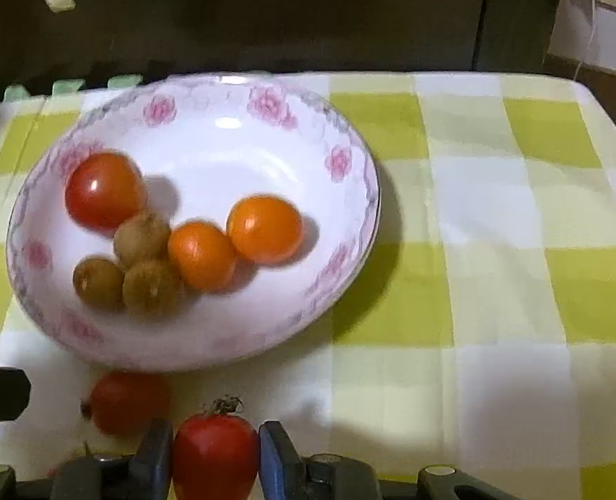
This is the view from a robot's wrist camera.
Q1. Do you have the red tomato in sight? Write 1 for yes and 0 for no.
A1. 1

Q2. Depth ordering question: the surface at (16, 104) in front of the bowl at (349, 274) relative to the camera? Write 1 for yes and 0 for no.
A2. 0

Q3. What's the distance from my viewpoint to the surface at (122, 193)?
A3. 23.5 centimetres.

